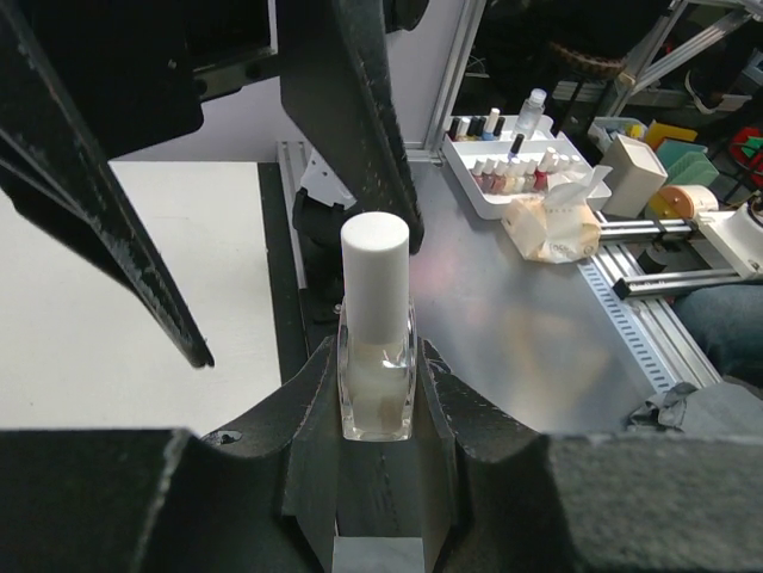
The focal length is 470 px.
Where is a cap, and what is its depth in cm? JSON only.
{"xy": [374, 238], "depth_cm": 10.5}
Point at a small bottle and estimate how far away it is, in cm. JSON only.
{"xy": [494, 116], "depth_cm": 88.2}
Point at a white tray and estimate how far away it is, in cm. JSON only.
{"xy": [461, 154], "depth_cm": 88.8}
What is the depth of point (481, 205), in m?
0.805
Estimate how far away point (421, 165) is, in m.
0.882
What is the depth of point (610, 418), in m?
0.606
